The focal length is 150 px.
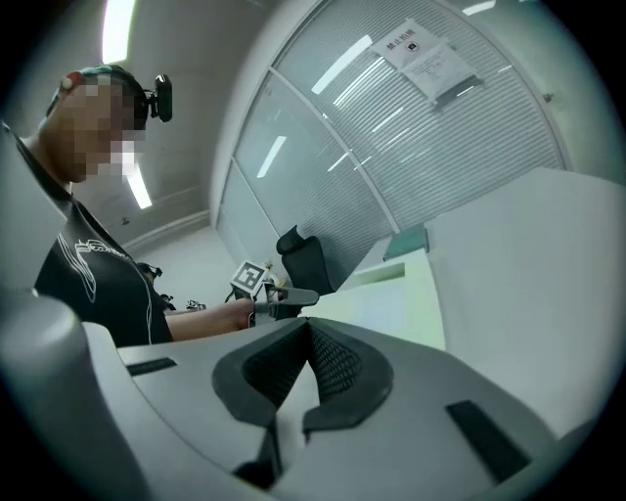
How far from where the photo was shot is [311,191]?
111.6 centimetres

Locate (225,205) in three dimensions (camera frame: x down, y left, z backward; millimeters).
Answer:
(-744, 1543, -2344)

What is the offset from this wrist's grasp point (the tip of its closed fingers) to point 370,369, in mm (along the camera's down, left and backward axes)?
(-2, -31, 58)

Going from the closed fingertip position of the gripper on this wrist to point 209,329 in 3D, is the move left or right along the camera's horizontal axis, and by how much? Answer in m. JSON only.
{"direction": "left", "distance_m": 0.209}

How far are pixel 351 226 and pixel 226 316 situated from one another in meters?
0.939

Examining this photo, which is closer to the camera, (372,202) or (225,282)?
(372,202)

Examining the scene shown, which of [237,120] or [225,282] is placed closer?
[237,120]

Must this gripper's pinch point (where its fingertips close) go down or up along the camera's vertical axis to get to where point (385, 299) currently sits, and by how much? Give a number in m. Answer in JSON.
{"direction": "down", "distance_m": 0.086}

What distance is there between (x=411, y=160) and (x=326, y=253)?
94.1 centimetres

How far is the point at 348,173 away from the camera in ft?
2.856

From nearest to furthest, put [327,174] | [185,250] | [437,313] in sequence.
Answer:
[437,313]
[327,174]
[185,250]

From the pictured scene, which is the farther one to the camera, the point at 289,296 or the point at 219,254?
the point at 219,254

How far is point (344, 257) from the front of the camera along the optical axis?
118.9 cm

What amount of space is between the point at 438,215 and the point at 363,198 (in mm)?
451

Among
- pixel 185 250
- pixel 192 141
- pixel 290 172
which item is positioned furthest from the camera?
pixel 185 250

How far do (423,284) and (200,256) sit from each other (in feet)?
13.331

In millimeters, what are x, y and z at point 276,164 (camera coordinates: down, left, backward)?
(-757, 330, -1221)

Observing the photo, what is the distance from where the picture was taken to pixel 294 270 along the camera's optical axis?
4.328 feet

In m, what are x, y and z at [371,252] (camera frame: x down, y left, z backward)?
(0.028, -0.328, -0.793)

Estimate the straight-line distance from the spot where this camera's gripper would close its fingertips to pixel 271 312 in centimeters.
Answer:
24.0

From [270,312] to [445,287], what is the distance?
402 mm

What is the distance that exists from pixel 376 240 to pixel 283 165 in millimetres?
983

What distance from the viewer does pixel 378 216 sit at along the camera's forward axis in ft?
2.876

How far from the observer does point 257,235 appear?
6.511 ft

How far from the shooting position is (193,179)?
8.951 feet

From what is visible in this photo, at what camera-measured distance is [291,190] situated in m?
1.241

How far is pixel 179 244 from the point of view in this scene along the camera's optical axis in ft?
9.468
